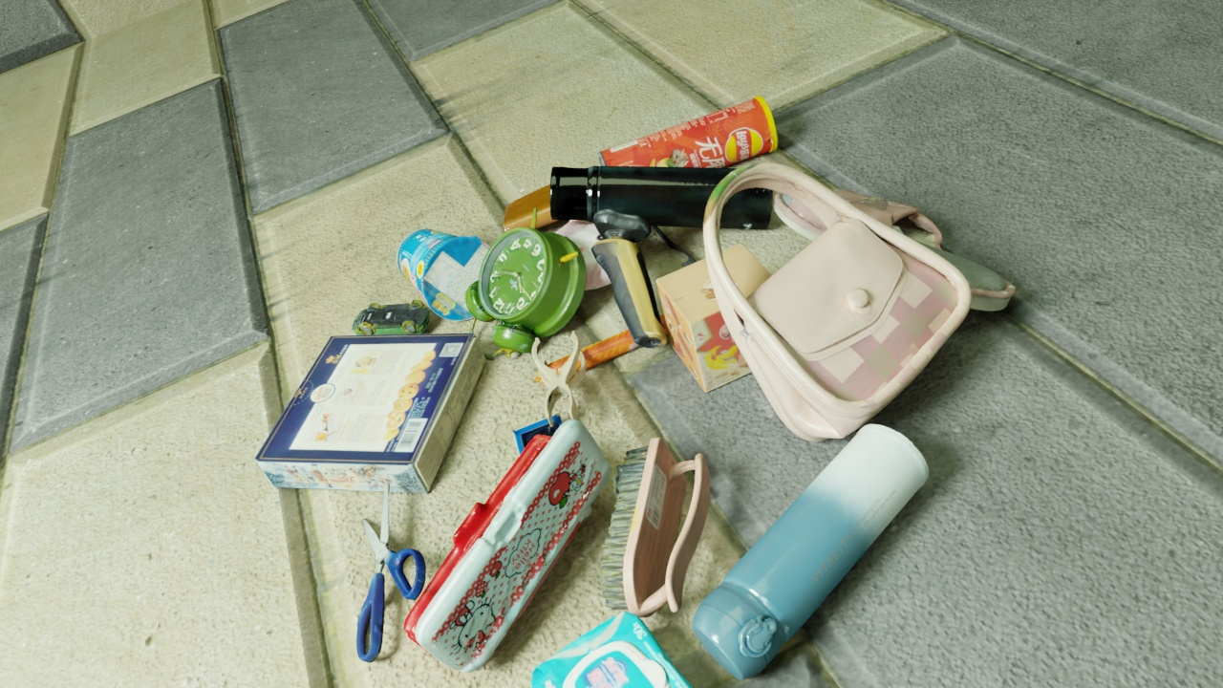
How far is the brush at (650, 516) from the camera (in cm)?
69.3
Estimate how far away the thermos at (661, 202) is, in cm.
98.9
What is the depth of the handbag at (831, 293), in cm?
75.4
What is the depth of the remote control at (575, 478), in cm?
79.1
